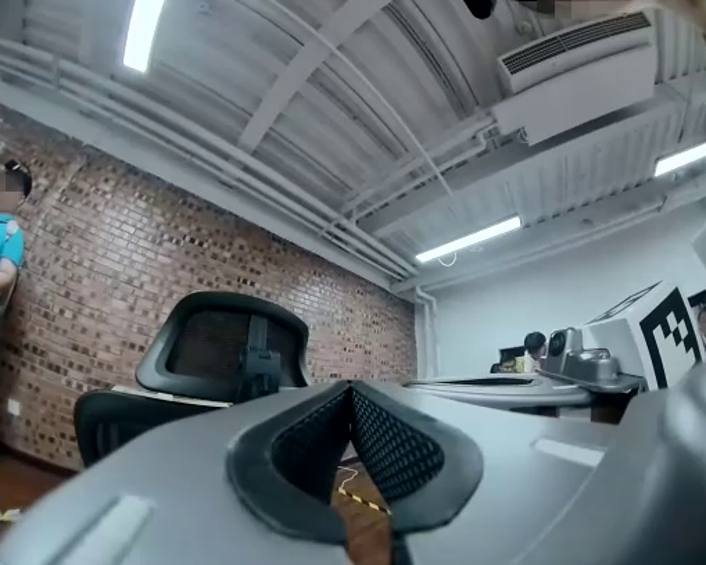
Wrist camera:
Question: Locate the chair and estimate the distance from the camera (feet).
Answer: column 226, row 347, 1 foot

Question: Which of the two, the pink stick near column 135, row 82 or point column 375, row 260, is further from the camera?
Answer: not in the image

Question: Is point column 420, row 199 or point column 375, row 135 the nearer one?
Answer: point column 375, row 135

Question: For the log: distance between point column 351, row 196 and point column 440, row 235?
Answer: 5 feet

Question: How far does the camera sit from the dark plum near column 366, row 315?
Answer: dark plum not visible

